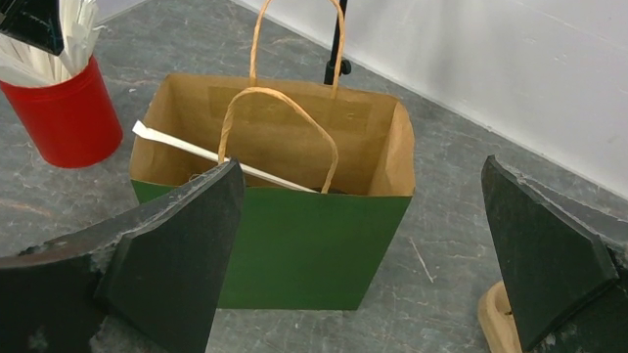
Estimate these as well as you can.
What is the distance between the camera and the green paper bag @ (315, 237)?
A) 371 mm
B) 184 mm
A
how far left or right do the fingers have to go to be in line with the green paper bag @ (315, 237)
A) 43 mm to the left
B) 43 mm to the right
A
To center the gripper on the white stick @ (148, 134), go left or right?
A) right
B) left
B
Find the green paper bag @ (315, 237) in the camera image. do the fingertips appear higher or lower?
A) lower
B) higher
B
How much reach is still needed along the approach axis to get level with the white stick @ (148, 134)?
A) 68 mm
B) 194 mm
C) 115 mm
C
